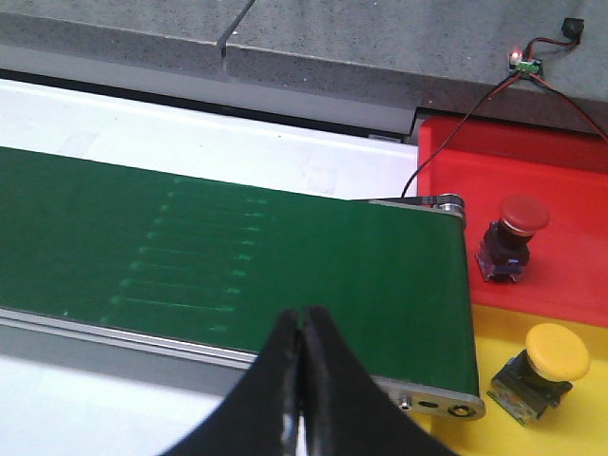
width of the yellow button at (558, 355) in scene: 0.037 m
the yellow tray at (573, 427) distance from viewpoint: 0.337 m
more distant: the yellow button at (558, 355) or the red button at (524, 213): the red button
